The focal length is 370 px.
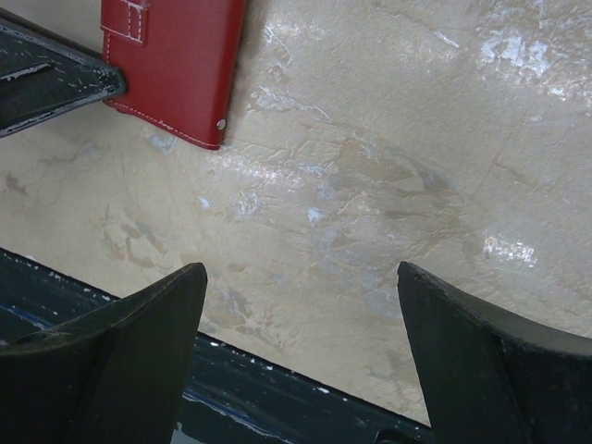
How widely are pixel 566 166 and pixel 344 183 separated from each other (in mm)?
106

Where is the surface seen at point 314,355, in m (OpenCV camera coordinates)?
(0.008, 0.089, 0.254)

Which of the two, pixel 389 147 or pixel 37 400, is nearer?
pixel 37 400

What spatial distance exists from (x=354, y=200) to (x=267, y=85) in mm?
80

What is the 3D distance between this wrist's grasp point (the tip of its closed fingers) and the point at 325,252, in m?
0.076

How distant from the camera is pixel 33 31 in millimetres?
182

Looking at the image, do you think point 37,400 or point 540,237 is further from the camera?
point 540,237

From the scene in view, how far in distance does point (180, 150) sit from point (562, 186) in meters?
0.214

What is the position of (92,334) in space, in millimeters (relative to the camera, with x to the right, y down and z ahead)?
(-44, 22, 75)

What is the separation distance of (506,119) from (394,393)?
181 millimetres

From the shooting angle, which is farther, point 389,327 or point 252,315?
point 252,315

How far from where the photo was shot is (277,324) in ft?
0.839

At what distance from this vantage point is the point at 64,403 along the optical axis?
0.062 meters

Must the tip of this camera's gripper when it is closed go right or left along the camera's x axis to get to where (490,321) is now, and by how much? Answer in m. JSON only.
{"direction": "right", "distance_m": 0.045}

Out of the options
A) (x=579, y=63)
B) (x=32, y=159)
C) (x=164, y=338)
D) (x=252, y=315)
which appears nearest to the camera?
(x=164, y=338)

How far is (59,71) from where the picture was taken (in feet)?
0.629

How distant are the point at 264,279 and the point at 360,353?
0.265 ft

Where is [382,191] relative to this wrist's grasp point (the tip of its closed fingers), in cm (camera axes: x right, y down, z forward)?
(4.5, -3.8, 5.0)

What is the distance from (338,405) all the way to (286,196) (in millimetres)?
156

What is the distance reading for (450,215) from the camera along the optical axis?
7.54 inches

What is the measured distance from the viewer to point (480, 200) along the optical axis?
184 mm

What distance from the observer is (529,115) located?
165 millimetres

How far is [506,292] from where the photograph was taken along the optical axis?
7.70 inches

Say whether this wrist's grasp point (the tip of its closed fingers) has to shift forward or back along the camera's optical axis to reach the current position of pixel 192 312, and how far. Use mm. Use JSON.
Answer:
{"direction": "back", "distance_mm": 18}

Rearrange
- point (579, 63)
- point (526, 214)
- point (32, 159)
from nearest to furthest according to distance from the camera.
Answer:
point (579, 63)
point (526, 214)
point (32, 159)

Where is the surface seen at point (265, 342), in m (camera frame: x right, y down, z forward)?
(-0.028, 0.084, 0.266)

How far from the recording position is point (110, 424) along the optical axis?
0.077 metres
